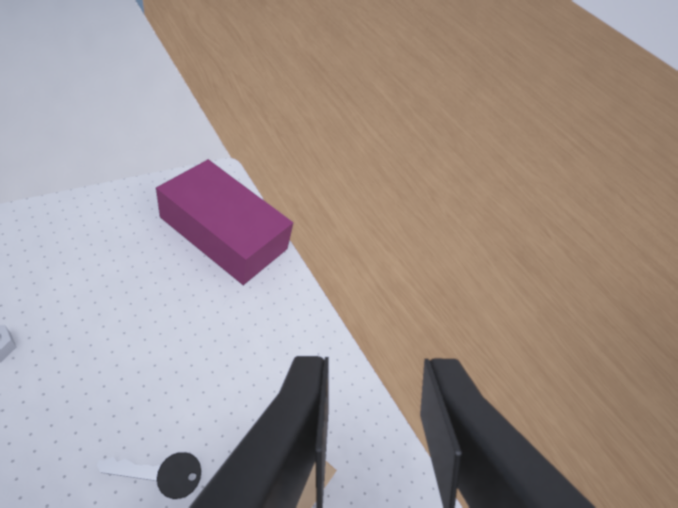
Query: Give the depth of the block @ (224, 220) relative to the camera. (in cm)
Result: 30.5 cm
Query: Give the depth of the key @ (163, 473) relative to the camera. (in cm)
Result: 22.9 cm
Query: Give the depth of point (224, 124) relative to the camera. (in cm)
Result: 185.2 cm
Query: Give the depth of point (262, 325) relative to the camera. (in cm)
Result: 29.8 cm
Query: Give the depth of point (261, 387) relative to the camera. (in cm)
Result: 27.2 cm
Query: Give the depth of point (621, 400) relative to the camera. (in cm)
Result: 145.3 cm
